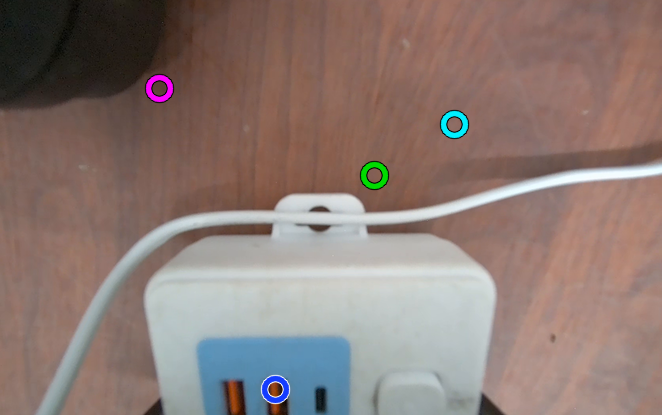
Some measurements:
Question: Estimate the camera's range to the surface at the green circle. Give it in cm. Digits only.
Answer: 7.9

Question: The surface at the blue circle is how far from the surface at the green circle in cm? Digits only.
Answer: 5.8

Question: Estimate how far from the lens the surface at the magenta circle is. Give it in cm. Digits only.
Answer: 7.2

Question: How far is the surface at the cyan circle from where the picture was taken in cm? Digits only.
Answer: 7.7

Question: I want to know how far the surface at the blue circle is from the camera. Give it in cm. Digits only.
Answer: 6.3

